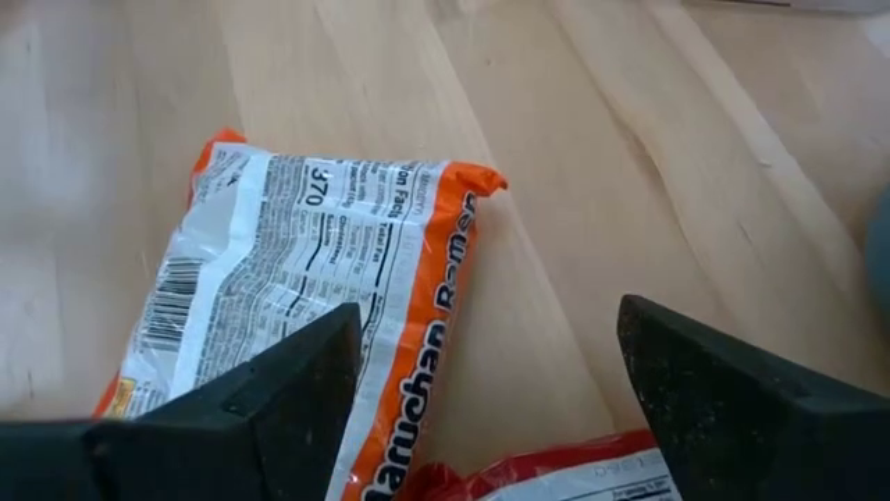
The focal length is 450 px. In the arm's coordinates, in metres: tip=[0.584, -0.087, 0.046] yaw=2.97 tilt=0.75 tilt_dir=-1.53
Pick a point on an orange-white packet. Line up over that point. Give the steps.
Orange-white packet: pixel (308, 306)
Going straight down, the gripper lands at: (502, 354)
Gap right in the picture ≈ -0.053 m
Gap up in the picture ≈ 0.010 m
Picture right, in the arm's axes = (cos(yaw), sin(yaw)) = (cos(2.97), sin(2.97)) = (-0.985, 0.171)
Picture up, in the arm's axes = (-sin(yaw), cos(yaw)) = (-0.171, -0.985)
Move = gap right × picture right + gap up × picture up = -0.053 × (-0.985, 0.171) + 0.010 × (-0.171, -0.985) = (0.050, -0.019) m
Goal = tip + move = (0.584, -0.087) + (0.050, -0.019) = (0.634, -0.106) m
Distance to move = √(0.050² + (-0.019)²) = 0.053 m
Already lined up (within 0.02 m)? 0.053 ≥ 0.02, so no
